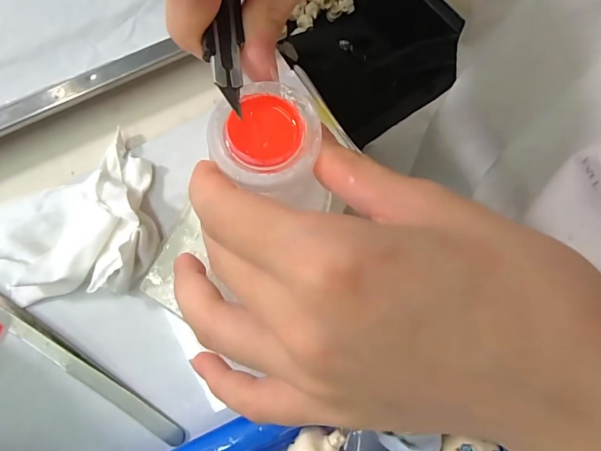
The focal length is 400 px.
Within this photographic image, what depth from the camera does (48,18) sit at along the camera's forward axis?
22.0 cm

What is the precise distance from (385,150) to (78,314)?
11.29 inches

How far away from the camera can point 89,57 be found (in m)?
0.219

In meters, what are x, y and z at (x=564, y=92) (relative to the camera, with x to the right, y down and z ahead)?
(0.155, -0.079, 0.253)

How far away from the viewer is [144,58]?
0.201 meters

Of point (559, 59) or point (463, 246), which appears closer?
point (463, 246)

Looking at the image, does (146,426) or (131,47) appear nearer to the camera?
(146,426)

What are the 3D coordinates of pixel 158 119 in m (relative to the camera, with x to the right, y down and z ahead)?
(-0.078, -0.058, 0.212)

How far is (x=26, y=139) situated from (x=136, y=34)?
8.7 centimetres

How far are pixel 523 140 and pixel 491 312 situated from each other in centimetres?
22.0

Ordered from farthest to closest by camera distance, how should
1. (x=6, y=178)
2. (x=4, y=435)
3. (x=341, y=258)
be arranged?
(x=6, y=178) → (x=4, y=435) → (x=341, y=258)

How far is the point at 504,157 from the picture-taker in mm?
282

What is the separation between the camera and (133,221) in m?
0.172

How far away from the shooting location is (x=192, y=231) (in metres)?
0.187

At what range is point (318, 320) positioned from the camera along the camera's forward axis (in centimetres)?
9.6

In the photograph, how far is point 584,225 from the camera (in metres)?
0.217

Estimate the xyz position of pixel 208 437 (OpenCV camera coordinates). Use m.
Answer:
(-0.034, 0.078, 0.147)

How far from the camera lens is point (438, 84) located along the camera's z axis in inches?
16.23

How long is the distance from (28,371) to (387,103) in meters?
0.382

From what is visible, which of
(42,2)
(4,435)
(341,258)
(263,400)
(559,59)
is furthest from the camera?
(559,59)

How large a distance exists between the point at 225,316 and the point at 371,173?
0.064 metres

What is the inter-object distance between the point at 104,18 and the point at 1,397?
0.208 metres
